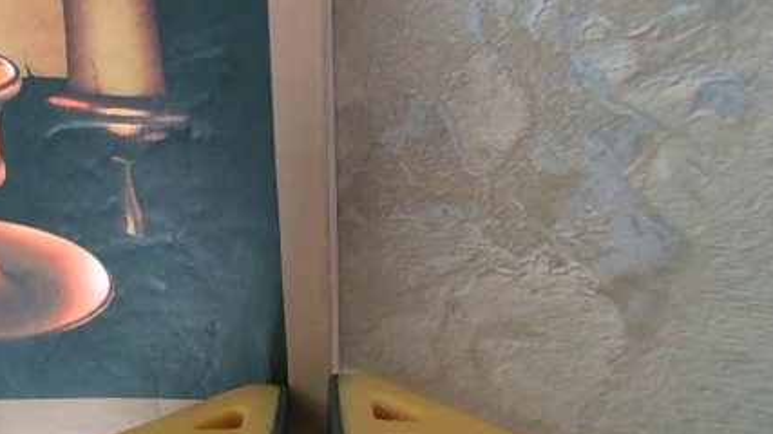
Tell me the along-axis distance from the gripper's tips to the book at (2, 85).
0.008 meters

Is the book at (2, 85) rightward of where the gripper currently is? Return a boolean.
False

